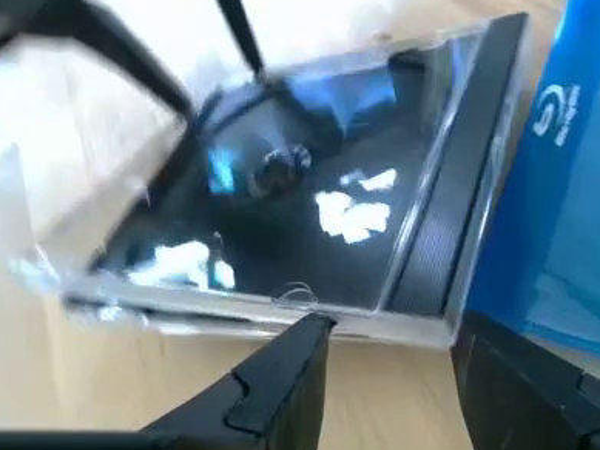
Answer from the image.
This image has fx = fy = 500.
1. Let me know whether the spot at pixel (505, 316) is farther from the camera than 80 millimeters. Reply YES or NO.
YES
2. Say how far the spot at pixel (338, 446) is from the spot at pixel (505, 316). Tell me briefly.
Approximately 67 millimeters.
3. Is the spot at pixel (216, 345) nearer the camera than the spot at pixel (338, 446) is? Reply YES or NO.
NO
